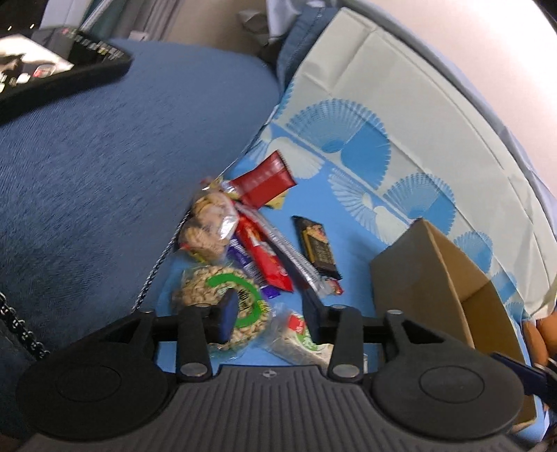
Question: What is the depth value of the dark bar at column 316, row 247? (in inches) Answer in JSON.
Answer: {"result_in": 14.6}

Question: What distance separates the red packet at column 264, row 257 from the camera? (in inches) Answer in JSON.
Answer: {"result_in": 11.0}

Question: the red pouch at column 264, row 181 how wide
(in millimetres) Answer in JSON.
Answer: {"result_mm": 50}

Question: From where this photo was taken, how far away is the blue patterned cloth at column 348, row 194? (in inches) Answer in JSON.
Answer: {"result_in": 24.0}

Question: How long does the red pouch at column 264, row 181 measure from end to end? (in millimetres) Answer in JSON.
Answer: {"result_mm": 79}

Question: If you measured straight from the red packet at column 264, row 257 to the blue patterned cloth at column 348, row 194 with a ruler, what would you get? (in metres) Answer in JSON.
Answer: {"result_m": 0.401}

